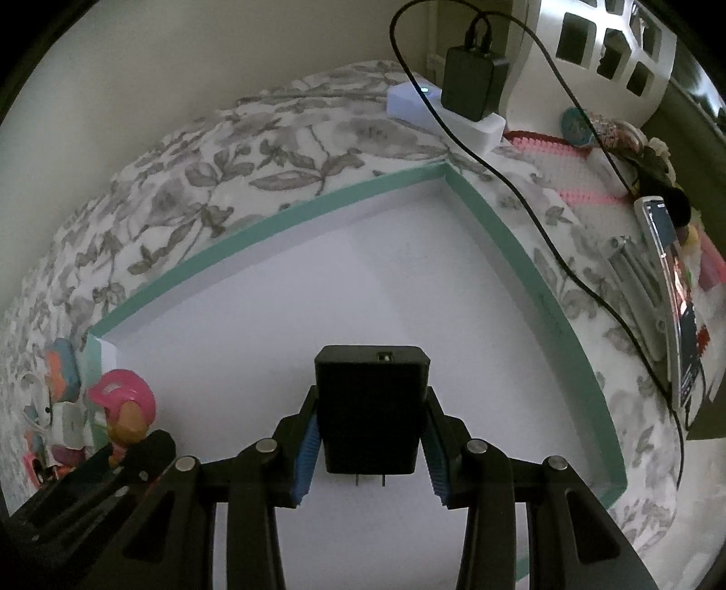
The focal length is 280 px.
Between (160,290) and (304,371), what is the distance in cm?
11.5

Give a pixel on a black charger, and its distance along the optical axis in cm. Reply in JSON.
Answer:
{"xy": [371, 409], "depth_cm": 9.9}

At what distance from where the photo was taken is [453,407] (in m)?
0.135

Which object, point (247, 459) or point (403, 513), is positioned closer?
point (247, 459)

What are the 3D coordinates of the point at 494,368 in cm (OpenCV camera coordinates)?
(7.0, 2.7, 14.1)

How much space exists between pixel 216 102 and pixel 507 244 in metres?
0.474

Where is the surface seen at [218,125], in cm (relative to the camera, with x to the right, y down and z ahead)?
(-19.3, -25.2, 25.9)

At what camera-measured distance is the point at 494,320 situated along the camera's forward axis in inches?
5.91

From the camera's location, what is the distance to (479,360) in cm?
14.3

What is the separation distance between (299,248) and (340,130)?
0.486ft

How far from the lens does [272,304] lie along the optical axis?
0.526ft

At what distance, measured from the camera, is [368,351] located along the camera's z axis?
4.31 inches

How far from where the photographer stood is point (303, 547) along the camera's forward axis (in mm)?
111

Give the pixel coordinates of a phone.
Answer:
(675,295)

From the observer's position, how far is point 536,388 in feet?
0.442

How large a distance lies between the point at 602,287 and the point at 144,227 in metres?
0.409

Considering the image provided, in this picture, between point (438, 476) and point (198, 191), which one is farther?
point (198, 191)

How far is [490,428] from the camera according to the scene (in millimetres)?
130

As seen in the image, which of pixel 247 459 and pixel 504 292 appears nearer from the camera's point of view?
pixel 247 459

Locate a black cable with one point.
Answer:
(557,254)
